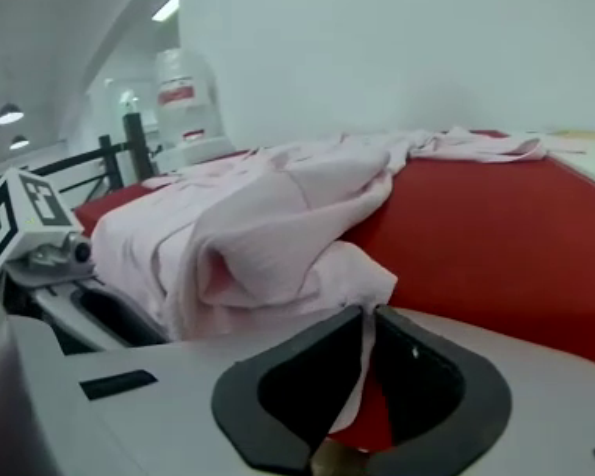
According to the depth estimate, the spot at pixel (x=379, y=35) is 59.0 cm from the camera.
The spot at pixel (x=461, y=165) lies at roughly 26.2 cm from the camera.
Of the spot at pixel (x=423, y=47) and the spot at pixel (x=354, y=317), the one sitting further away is the spot at pixel (x=423, y=47).
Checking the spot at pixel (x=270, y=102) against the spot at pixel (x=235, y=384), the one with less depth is the spot at pixel (x=235, y=384).
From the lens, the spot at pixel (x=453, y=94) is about 55.4 cm away.
